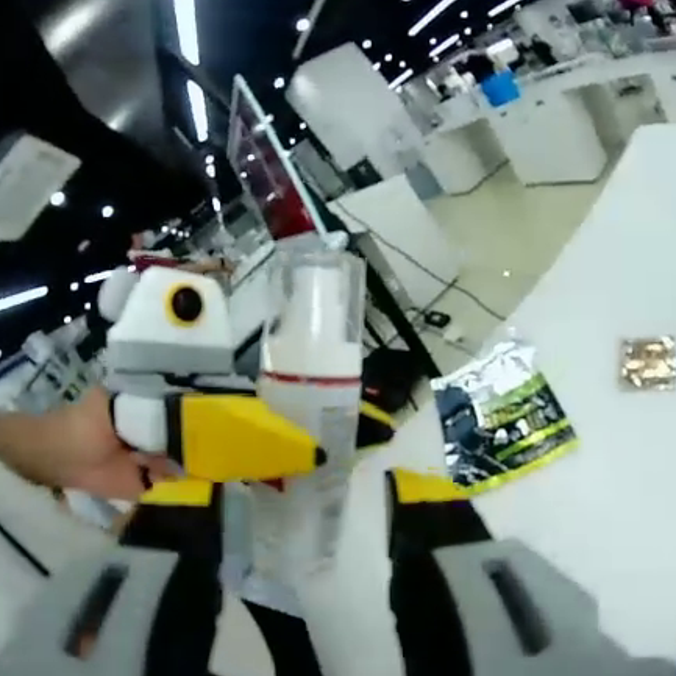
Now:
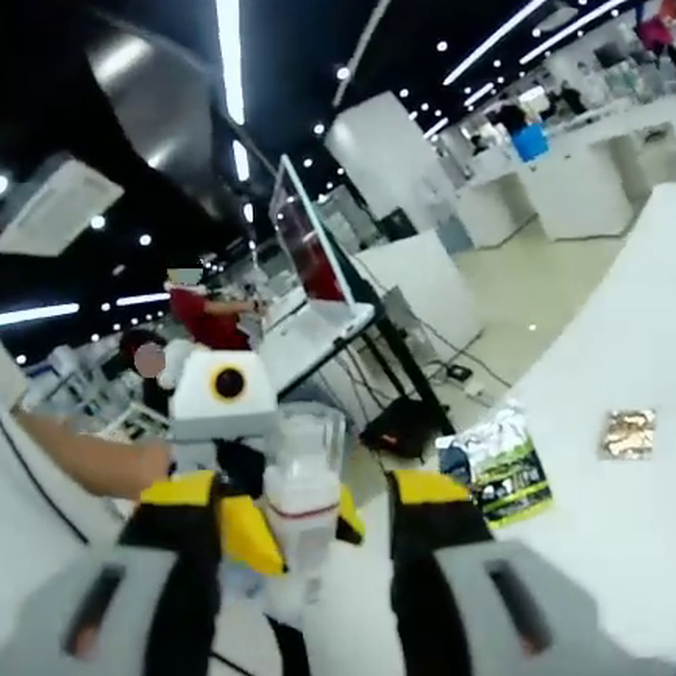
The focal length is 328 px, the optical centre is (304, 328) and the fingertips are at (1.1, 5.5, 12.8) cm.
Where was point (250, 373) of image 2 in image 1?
[209, 295]
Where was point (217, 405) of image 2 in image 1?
[171, 328]
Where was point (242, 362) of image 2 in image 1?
[201, 283]
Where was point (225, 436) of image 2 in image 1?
[177, 370]
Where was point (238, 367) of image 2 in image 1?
[195, 286]
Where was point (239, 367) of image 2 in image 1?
[197, 287]
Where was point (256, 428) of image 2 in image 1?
[214, 365]
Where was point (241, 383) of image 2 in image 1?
[199, 305]
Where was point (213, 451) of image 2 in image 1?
[161, 388]
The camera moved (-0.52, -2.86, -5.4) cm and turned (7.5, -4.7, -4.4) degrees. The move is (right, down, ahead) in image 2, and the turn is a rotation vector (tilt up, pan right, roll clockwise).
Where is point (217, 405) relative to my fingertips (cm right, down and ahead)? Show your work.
Match in image 1: (171, 328)
Lens distortion: too large to triangulate
Depth by eye ≈ 19.6 cm
Right of the camera ≈ -5.4 cm
Down from the camera ≈ 4.8 cm
From the fingertips = (right, down, depth) - fingertips = (-5.4, 4.8, 19.6) - (1.1, 5.5, 12.8) = (-6.5, -0.7, 6.8) cm
Between the fingers? no
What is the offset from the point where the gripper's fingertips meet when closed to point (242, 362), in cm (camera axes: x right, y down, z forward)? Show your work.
Match in image 1: (201, 283)
Lens distortion: too large to triangulate
Depth by eye ≈ 20.8 cm
Right of the camera = (x - centre x) · depth / focal length = (242 - 304) · 20.8 / 328 = -3.9 cm
Down from the camera = (y - centre y) · depth / focal length = (362 - 328) · 20.8 / 328 = 2.2 cm
From the fingertips = (right, down, depth) - fingertips = (-3.9, 2.2, 20.8) - (1.1, 5.5, 12.8) = (-5.0, -3.3, 8.0) cm
Between the fingers? no
